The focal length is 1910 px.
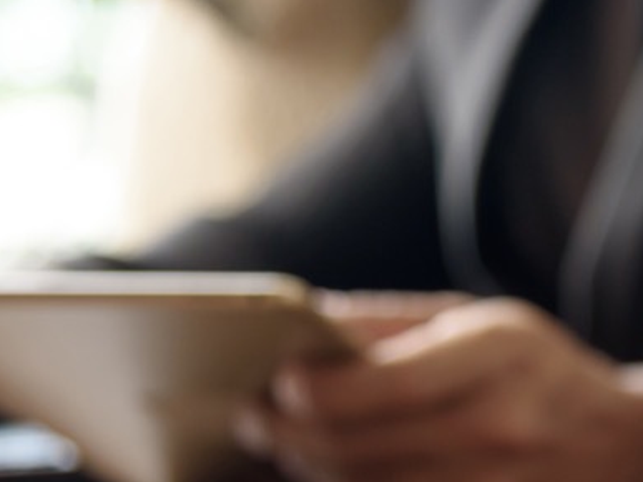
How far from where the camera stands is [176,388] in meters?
0.99

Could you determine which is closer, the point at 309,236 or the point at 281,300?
the point at 281,300

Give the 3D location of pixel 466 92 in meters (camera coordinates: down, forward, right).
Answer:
(-0.13, 1.74, 0.13)

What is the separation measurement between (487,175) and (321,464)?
2.23 ft

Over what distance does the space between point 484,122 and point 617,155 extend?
23 centimetres

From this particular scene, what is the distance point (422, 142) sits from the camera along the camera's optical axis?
2025mm

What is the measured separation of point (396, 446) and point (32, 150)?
12.9ft

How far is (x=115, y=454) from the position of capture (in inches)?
42.9

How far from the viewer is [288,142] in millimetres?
2236

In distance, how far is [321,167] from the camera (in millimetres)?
2006

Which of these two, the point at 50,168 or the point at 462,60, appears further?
the point at 50,168

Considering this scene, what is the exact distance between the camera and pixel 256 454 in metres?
1.13

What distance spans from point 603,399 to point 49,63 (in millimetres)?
3762

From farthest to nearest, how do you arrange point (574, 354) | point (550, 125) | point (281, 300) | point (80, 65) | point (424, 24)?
point (80, 65) → point (424, 24) → point (550, 125) → point (574, 354) → point (281, 300)

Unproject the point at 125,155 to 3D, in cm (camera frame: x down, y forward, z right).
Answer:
(-11, 241, -24)

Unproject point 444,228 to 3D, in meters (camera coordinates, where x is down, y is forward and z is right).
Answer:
(-0.01, 2.03, 0.13)

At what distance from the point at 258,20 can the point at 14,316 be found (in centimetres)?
129

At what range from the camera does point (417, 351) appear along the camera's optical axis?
3.26 feet

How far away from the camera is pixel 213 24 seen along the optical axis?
2.21m

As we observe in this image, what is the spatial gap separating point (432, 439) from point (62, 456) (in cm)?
36

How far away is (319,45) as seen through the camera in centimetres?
223

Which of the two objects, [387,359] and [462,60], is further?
[462,60]

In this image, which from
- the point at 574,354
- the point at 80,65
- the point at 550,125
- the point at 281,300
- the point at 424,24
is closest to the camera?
the point at 281,300
